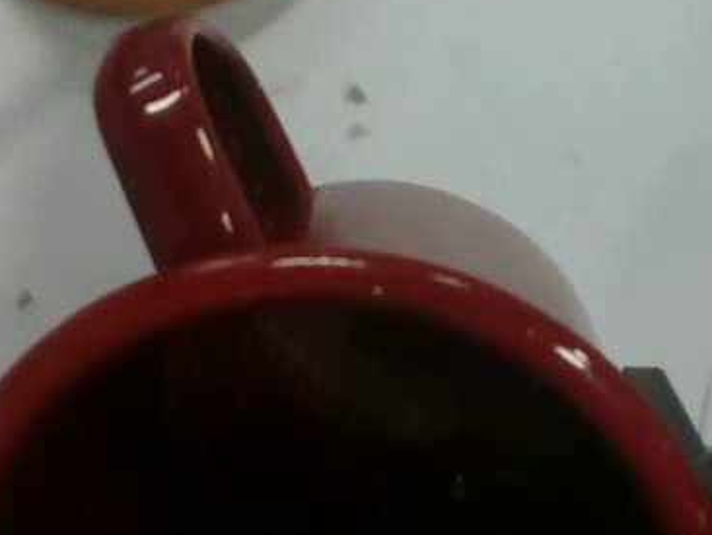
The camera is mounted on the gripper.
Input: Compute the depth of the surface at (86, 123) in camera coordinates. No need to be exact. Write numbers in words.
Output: Thirty-nine centimetres.
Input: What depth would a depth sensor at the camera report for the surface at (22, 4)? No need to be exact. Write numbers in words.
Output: Forty centimetres.
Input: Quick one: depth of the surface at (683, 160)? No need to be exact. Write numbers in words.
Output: Thirty-four centimetres.
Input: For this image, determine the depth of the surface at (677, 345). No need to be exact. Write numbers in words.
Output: Thirty-four centimetres.
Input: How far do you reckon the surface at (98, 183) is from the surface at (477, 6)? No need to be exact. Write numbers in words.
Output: Fourteen centimetres.
